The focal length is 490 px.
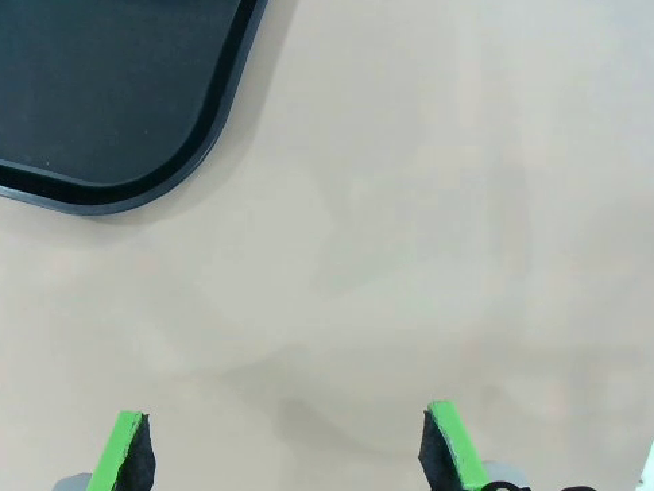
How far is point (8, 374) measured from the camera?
189 millimetres

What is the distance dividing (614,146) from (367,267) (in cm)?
16.8

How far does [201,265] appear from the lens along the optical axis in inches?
8.19

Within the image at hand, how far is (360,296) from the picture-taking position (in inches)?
8.58

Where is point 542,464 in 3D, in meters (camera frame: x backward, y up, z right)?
(-0.228, -0.115, 0.119)

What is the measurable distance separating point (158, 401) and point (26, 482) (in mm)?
86

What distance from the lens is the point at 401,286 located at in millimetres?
221

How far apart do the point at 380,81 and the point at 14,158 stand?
0.585 ft

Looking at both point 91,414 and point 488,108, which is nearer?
point 91,414

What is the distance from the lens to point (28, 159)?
19.5 cm

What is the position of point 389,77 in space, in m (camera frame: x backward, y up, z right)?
(-0.227, 0.082, 0.031)

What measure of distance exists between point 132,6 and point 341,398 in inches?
8.40

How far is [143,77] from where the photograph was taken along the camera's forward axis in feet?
0.676

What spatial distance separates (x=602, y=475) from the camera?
0.769 ft

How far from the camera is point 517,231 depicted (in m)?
0.233

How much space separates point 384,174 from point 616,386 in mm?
180

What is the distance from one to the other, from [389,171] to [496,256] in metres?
0.067

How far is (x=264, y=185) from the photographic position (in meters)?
0.215

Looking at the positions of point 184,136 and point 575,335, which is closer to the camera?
point 184,136

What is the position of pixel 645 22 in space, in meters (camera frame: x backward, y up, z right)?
(-0.263, 0.158, 0.223)
